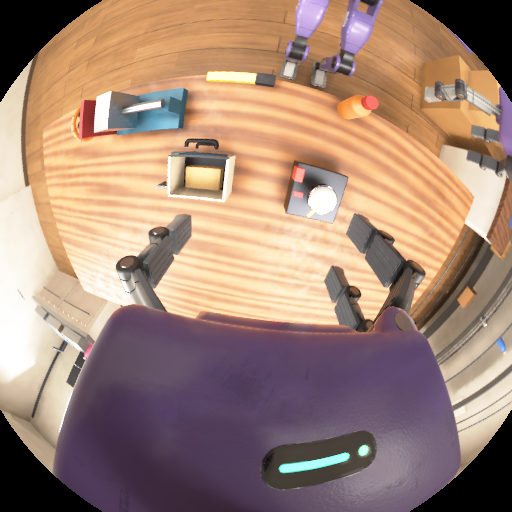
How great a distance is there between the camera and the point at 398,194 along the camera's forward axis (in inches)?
16.38

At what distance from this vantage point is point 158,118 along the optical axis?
310mm

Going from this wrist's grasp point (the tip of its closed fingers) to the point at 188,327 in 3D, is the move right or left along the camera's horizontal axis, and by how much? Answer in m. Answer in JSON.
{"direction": "left", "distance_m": 0.022}

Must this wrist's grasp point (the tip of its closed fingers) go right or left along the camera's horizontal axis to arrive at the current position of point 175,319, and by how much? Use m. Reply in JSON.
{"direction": "left", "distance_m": 0.026}

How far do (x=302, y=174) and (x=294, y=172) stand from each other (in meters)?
0.021

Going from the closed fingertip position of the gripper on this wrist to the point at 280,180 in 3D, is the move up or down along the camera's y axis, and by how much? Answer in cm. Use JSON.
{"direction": "up", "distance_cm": 18.0}

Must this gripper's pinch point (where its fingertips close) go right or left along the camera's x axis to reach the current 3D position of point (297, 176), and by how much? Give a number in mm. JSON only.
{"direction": "right", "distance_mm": 74}

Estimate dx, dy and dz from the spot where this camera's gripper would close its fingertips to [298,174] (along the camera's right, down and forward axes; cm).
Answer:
(7.6, -15.0, 18.6)

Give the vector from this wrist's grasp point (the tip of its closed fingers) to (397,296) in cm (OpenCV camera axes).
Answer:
(4.2, 3.0, -9.5)

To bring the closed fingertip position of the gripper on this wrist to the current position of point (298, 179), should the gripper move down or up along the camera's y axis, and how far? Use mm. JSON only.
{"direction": "up", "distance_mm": 141}

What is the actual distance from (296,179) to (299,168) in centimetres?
2.4

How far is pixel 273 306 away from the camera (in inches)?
27.99

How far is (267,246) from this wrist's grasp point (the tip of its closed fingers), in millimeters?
405

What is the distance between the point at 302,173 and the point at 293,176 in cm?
2.5

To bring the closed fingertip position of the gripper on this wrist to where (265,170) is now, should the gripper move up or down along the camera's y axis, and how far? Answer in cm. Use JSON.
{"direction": "up", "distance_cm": 20.2}

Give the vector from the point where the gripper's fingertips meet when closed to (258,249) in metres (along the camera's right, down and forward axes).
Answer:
(-0.002, -0.005, 0.412)

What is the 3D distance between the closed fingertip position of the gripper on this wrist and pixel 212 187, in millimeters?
326

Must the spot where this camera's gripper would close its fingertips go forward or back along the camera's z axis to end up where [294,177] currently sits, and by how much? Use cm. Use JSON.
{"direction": "forward", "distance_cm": 19.3}

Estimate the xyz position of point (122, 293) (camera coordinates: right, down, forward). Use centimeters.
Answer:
(-69.5, 19.5, 74.3)

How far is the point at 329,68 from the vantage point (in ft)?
1.478
